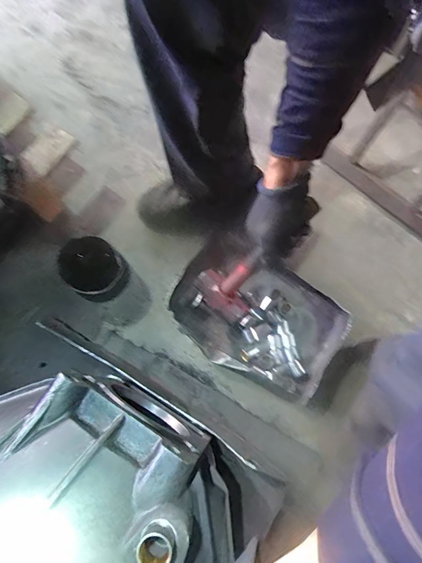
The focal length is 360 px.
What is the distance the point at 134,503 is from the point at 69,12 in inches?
38.98

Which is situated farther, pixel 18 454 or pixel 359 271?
pixel 359 271

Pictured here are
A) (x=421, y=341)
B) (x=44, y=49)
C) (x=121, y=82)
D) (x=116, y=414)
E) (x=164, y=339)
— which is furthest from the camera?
(x=121, y=82)

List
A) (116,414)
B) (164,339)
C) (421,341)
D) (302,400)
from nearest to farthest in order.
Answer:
(116,414), (421,341), (302,400), (164,339)

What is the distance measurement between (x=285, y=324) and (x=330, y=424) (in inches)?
7.12

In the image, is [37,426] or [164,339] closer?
[37,426]

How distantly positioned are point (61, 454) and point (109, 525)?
7.2cm

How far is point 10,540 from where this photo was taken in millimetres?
260

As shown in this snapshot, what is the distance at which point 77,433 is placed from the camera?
1.091 ft

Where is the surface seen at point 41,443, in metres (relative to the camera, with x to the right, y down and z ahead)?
(-0.152, 0.146, 0.323)

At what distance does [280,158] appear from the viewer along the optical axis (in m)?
0.43

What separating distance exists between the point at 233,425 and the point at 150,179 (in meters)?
0.50

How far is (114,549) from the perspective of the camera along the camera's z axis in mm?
279

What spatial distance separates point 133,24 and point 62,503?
49.4 centimetres

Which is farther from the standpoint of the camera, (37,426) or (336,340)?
(336,340)

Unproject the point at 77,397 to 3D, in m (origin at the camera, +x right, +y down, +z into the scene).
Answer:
(-0.132, 0.115, 0.355)

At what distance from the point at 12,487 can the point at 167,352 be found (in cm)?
38.9

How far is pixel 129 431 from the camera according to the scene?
1.144 feet

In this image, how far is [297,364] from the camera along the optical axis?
0.64 meters

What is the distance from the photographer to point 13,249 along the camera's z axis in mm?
664

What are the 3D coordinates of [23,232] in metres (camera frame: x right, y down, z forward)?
(-0.347, -0.091, 0.666)

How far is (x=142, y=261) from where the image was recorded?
2.306 feet

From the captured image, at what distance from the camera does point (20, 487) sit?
11.49 inches
